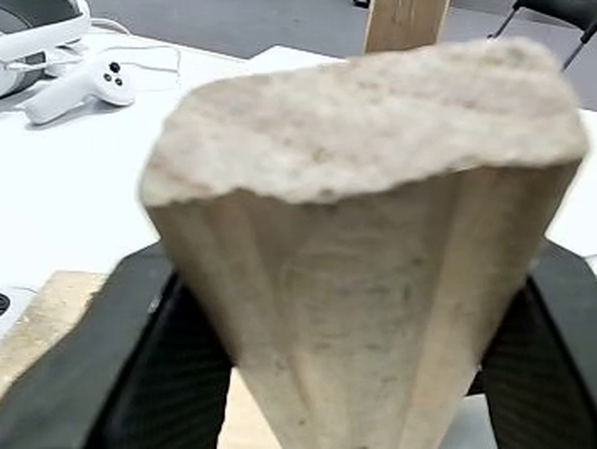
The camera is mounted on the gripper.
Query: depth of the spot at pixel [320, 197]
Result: It's 2.1 inches away.
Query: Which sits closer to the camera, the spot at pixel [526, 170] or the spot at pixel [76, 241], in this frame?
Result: The spot at pixel [526, 170].
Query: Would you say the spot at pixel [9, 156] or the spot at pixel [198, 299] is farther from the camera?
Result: The spot at pixel [9, 156].
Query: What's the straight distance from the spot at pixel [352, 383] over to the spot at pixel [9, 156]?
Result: Just about 21.1 inches.
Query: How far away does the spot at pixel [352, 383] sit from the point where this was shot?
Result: That's 3.2 inches.
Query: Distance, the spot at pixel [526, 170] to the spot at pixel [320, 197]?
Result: About 0.8 inches, straight-line.
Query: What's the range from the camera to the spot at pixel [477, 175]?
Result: I'd estimate 2.0 inches.
